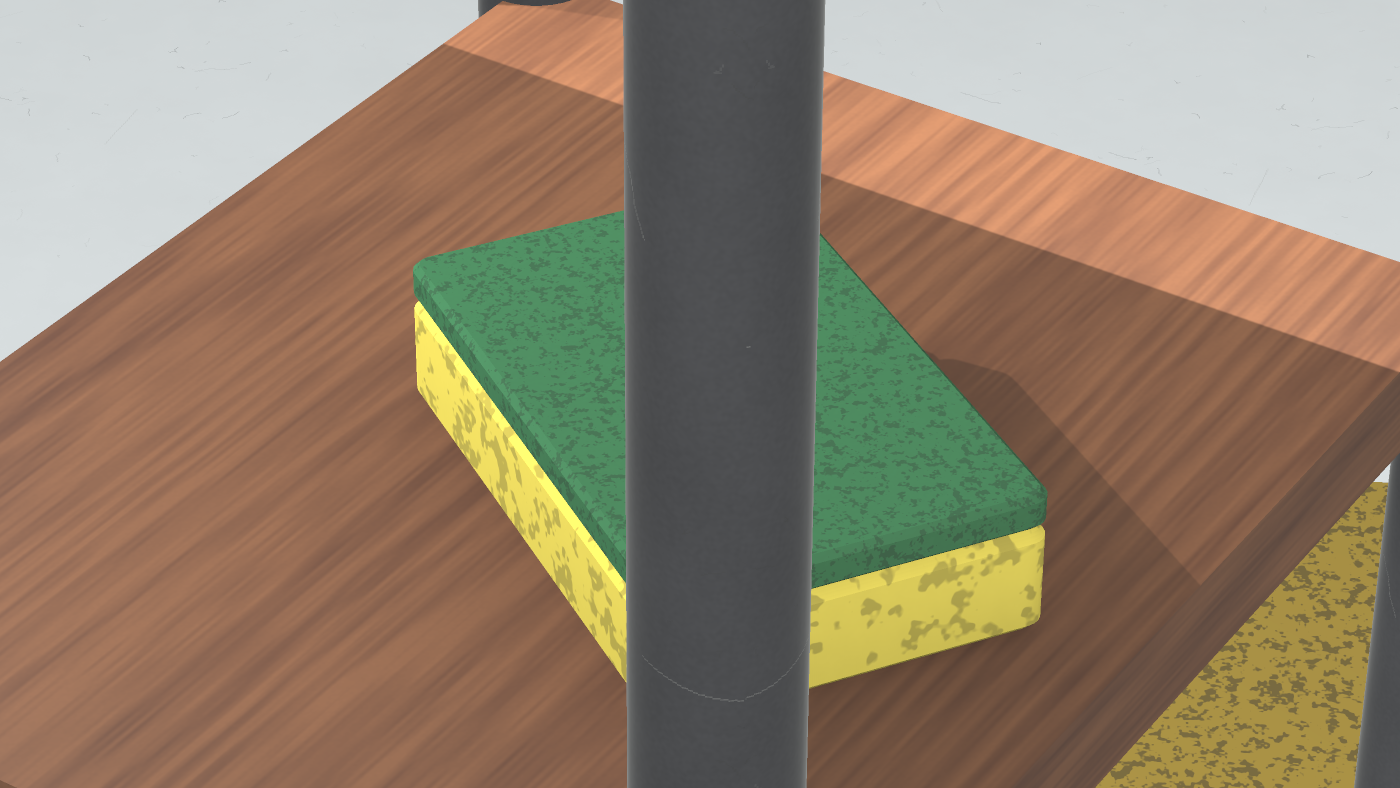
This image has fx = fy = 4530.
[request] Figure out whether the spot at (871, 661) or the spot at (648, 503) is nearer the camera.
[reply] the spot at (648, 503)
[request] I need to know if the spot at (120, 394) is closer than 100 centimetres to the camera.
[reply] yes
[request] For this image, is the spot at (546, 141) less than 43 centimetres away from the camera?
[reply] no
